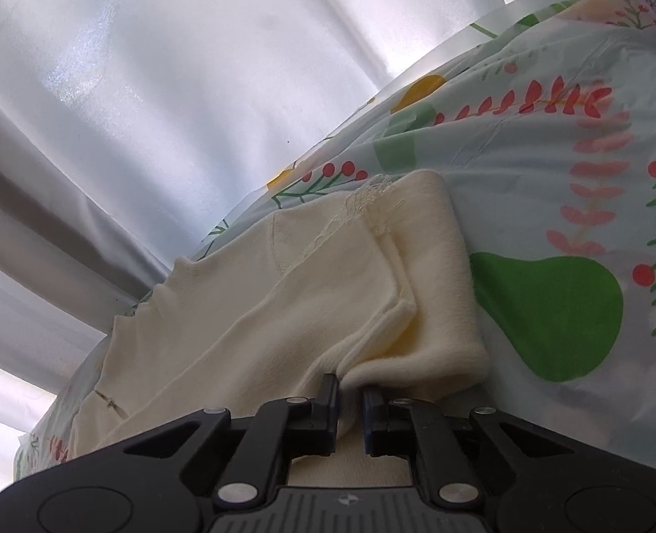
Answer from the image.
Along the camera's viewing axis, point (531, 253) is 15.3 centimetres out.
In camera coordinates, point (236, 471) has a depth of 6.0 centimetres.
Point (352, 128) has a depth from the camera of 33.6 centimetres.
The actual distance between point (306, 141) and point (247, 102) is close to 8.0 centimetres.
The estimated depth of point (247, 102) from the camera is 35.3 centimetres.
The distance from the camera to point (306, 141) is 39.9 centimetres.
